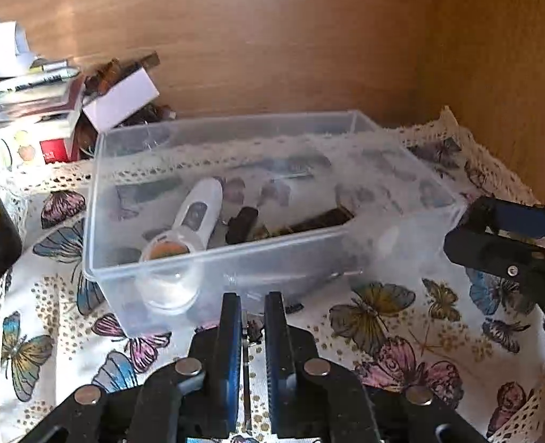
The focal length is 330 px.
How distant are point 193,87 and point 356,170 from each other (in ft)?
0.713

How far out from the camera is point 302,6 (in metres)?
0.343

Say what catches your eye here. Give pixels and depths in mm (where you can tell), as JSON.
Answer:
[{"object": "dark brown bar", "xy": [319, 220]}, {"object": "white thermometer", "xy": [196, 209], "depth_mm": 258}, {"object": "butterfly cloth", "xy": [383, 319], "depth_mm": 225}, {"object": "clear plastic box", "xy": [169, 287]}]

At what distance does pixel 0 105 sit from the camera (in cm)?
17.9

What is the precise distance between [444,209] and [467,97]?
30.6 centimetres

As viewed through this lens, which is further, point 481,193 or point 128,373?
point 481,193

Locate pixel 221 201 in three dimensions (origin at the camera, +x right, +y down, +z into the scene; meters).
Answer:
(-0.044, -0.018, 0.283)

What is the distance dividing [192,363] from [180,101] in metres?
0.353

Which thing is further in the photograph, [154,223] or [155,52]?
[155,52]

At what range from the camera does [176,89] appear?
35.7 centimetres

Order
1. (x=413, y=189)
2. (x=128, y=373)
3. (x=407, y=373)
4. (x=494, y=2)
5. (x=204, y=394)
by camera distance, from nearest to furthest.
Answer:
(x=204, y=394) → (x=128, y=373) → (x=407, y=373) → (x=413, y=189) → (x=494, y=2)

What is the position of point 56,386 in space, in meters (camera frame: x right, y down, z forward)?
(-0.130, 0.101, 0.150)

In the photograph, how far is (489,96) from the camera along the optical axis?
0.364m

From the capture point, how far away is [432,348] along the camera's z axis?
0.679 ft

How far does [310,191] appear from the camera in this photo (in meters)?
0.330

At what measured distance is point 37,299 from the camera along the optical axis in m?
0.192

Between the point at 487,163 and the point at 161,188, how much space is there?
427 mm

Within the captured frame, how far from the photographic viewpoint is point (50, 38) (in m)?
0.250
